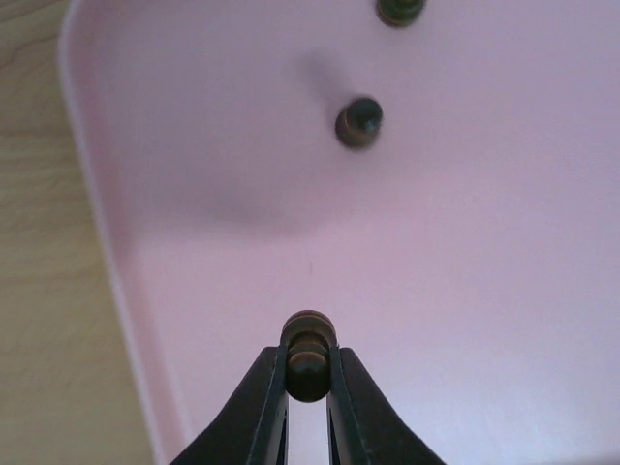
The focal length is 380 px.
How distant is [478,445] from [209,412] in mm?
107

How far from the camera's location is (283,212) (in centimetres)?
14.0

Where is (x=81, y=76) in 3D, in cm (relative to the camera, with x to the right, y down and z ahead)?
(-7.7, -5.4, 12.9)

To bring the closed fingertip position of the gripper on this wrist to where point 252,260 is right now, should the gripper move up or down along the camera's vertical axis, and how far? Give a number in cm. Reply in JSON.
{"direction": "up", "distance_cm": 2.5}

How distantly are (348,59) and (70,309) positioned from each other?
143mm

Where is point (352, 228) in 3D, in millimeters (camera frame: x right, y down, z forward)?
(17, -2, 140)

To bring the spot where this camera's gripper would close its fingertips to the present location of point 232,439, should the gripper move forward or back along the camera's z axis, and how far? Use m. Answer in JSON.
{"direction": "back", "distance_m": 0.041}

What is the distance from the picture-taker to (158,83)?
13.6 centimetres

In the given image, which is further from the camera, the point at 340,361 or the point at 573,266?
the point at 573,266

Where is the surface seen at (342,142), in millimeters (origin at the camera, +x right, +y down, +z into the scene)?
(13, -33, 136)

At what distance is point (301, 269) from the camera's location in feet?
0.466

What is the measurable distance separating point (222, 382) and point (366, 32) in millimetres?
141

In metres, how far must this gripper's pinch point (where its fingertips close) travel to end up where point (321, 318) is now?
0.015

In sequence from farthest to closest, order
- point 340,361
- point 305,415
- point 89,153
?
1. point 305,415
2. point 89,153
3. point 340,361

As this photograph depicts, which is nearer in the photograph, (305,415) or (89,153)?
(89,153)

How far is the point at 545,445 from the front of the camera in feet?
0.481

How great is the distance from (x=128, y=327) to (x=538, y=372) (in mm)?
154

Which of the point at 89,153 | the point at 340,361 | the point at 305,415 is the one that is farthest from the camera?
the point at 305,415

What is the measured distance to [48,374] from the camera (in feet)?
0.502

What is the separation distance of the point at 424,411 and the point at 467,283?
0.173 feet

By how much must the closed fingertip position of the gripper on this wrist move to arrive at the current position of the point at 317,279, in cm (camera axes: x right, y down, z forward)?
(0.3, -1.7, 4.7)

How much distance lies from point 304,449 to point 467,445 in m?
0.064

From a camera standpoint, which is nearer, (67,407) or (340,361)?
(340,361)

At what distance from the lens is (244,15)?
0.132 m

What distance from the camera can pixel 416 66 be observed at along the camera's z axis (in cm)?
13.3

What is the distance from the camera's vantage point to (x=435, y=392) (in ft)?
0.478

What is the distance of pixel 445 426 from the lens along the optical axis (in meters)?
0.147
